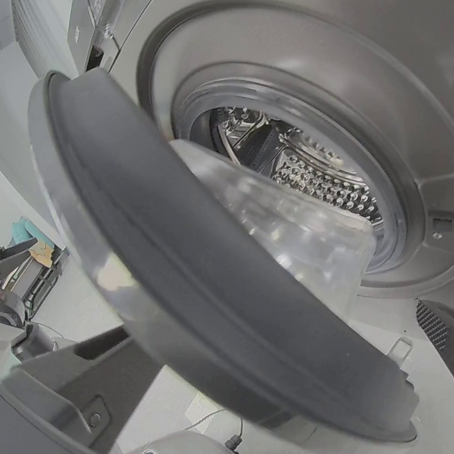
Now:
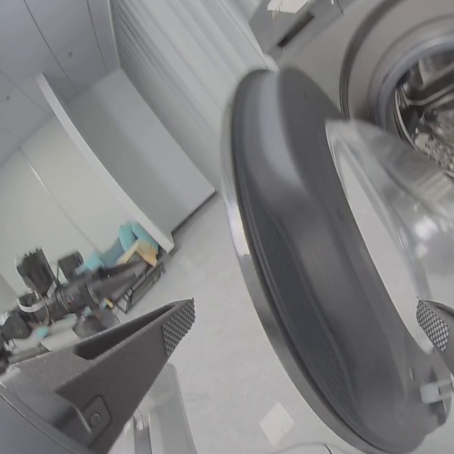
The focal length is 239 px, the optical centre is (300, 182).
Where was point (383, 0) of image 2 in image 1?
[147, 40]
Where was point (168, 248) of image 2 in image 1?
[62, 246]
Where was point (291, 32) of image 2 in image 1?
[94, 62]
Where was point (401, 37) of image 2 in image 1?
[179, 85]
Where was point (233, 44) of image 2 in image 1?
hidden
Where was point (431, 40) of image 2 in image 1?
[204, 95]
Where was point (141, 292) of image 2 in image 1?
[41, 298]
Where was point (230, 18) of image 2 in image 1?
hidden
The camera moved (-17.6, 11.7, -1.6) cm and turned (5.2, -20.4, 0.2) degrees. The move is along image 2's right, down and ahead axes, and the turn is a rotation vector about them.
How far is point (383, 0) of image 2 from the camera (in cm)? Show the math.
Match in image 1: (147, 40)
Lens distortion: too large to triangulate
Depth by eye ≈ 24.8 cm
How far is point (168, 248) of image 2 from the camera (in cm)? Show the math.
Match in image 1: (62, 246)
Lens distortion: too large to triangulate
Depth by eye ≈ 241.0 cm
